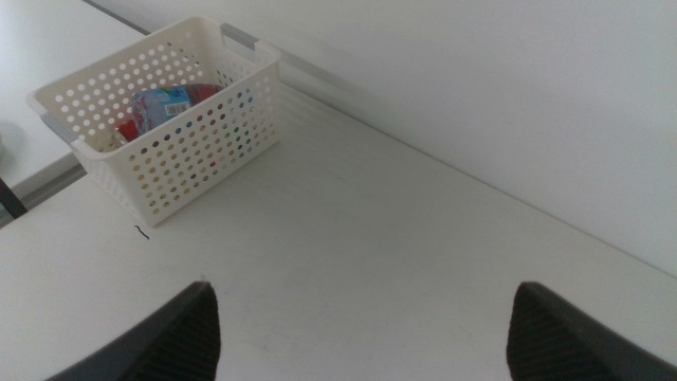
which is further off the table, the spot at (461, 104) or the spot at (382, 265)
the spot at (461, 104)
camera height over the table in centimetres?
about 48.3 cm
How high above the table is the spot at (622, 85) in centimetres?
about 20.5 cm
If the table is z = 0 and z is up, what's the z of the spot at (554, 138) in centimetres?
about 11.2 cm
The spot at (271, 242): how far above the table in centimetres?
about 0.0 cm
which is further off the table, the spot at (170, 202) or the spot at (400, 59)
the spot at (400, 59)
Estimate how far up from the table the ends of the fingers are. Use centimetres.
about 37.4 cm
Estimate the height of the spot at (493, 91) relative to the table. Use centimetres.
about 14.3 cm
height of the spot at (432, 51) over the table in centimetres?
about 16.4 cm
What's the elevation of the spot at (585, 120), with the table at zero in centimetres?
about 15.2 cm
